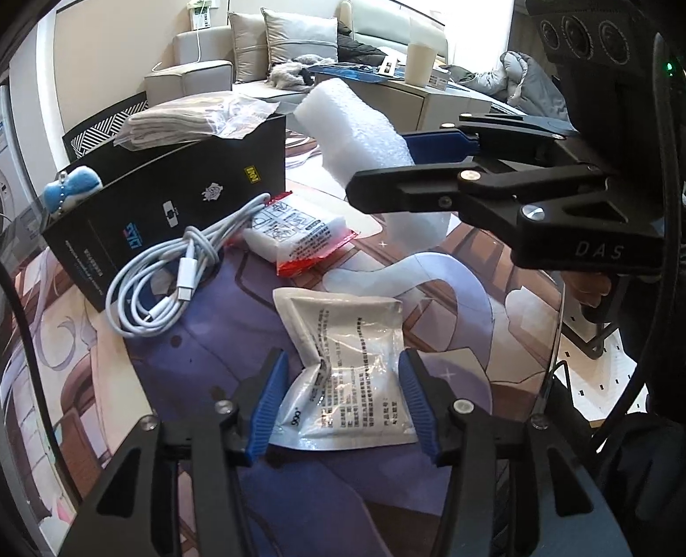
From the viewpoint of this photo, the red-edged packet near column 297, row 239 is 6.1 in away.
The 3D distance between the red-edged packet near column 297, row 239 and the white printed sachet near column 346, row 366 comes to 3.0 in.
The photo places the white printed sachet near column 346, row 366 at a depth of 4.8 in.
The vector from the black open box near column 170, row 199 to the bagged beige cloth near column 192, row 120 has a length of 2.0 in.
Measured in 3D, the distance from the surface at column 235, row 147 to the surface at column 258, row 275 is 3.4 in.
The estimated depth of the surface at column 235, row 147 from the camera is 6.0 in.
